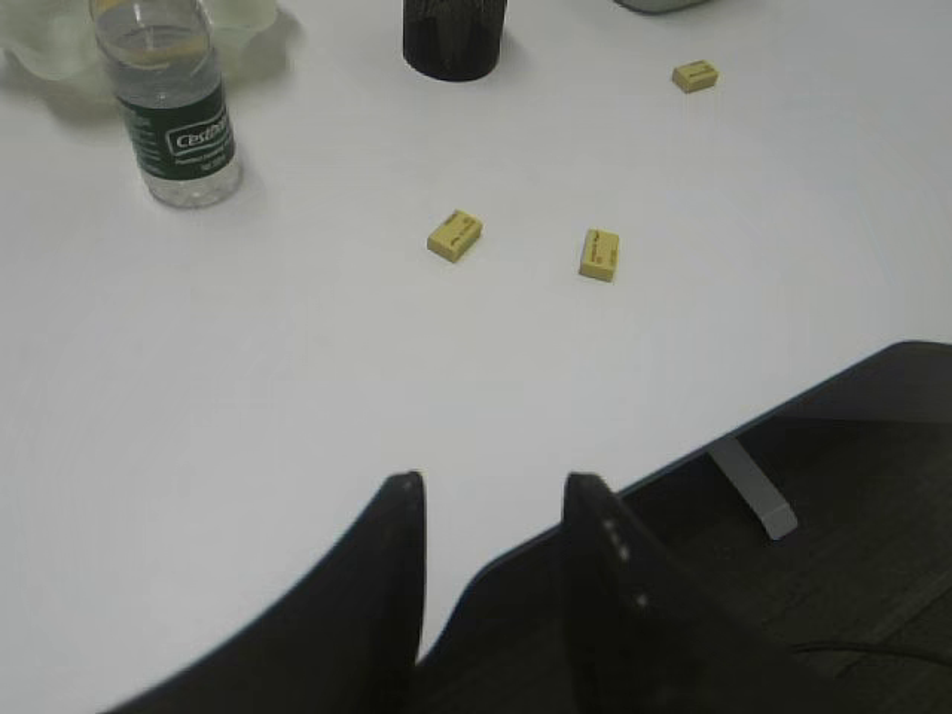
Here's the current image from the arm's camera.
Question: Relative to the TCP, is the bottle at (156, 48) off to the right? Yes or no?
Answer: no

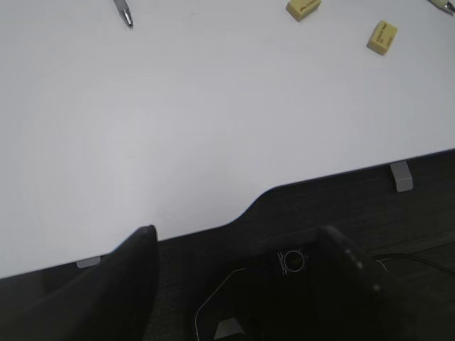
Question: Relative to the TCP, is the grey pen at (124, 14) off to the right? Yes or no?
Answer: no

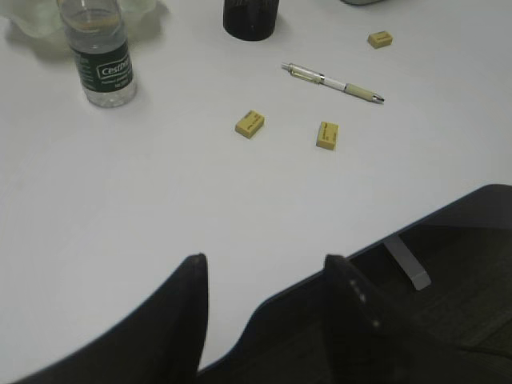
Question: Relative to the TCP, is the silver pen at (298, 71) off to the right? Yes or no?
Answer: yes

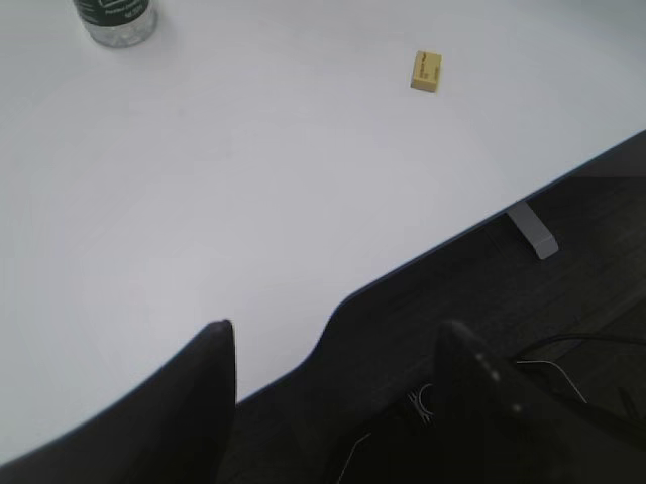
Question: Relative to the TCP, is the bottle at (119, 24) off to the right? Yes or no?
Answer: no

